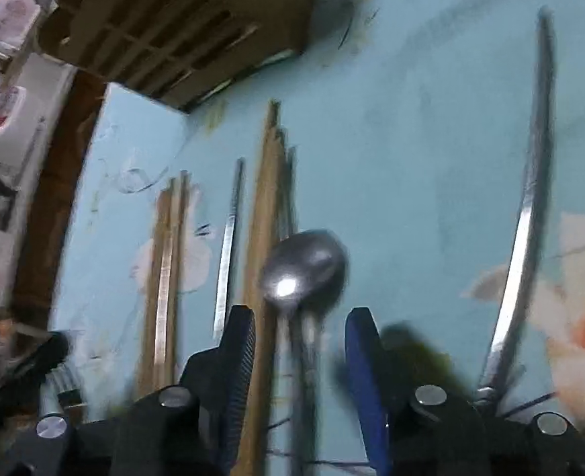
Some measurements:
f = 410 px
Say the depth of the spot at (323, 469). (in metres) 0.133m
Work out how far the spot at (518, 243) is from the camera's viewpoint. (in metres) 0.105m
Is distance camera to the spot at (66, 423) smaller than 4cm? No
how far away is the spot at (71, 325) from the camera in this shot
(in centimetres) 40.6cm
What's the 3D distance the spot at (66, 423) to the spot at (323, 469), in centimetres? 9.5cm
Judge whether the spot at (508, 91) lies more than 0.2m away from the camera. No
